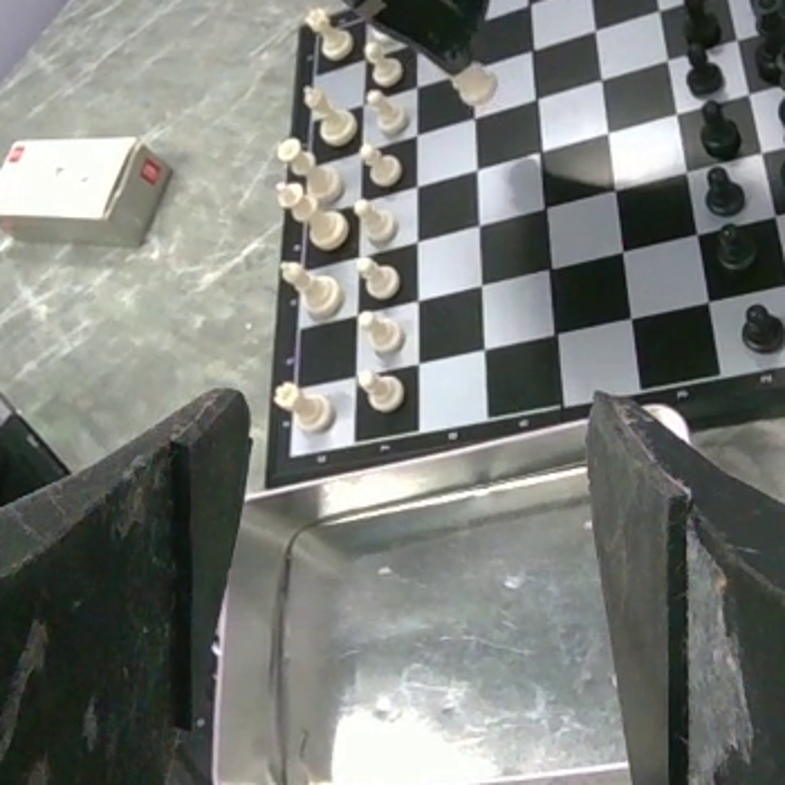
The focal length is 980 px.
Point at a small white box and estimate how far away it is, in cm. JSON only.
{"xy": [75, 191], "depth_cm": 56.1}
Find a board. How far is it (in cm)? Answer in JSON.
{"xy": [570, 301], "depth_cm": 41.3}
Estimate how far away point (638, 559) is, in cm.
10.6
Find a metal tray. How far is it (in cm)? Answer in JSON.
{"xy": [411, 638], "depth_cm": 39.0}
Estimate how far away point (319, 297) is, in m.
0.463
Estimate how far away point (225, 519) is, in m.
0.135
